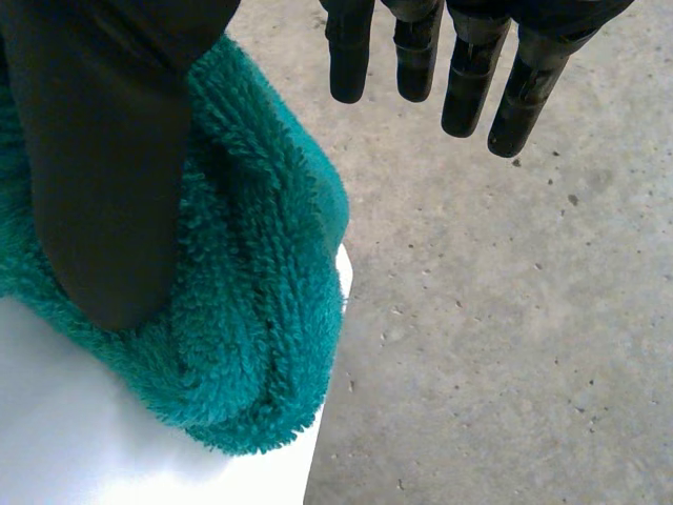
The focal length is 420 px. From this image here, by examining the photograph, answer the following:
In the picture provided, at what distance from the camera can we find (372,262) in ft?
1.611

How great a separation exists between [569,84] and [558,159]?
0.074m

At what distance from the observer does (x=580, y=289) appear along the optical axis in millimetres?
470

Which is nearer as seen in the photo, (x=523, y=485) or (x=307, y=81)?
(x=307, y=81)

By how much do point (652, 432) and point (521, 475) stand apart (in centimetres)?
16.5

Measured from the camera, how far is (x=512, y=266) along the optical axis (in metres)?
0.472

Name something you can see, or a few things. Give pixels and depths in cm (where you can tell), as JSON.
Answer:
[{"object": "concrete floor", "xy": [505, 317], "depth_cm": 48.9}, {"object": "green towel", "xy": [263, 305]}]

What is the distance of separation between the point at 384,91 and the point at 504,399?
398mm

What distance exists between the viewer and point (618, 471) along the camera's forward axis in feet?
1.712

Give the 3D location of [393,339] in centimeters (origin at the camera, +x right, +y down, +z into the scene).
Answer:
(7.5, 11.2, 51.4)

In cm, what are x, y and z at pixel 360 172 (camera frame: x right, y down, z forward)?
(3.1, -8.6, 46.6)

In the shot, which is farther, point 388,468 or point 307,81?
point 388,468

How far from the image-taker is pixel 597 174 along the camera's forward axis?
17.16 inches

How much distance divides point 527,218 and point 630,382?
24.1 centimetres

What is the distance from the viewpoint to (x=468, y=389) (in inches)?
20.46

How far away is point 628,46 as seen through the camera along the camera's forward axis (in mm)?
402

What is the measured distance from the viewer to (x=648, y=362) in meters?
0.481
